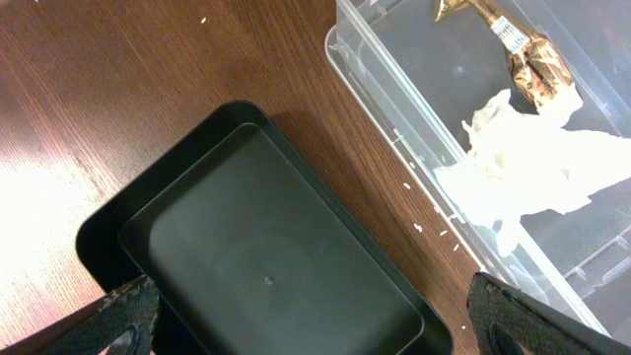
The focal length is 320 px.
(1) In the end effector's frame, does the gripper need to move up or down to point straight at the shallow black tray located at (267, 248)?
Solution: down
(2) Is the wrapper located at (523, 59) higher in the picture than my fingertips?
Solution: yes
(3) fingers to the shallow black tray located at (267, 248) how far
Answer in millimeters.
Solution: 205
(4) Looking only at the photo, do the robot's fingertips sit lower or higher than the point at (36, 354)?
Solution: higher
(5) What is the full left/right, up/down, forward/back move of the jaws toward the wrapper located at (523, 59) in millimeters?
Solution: 175 right, 45 up and 215 forward
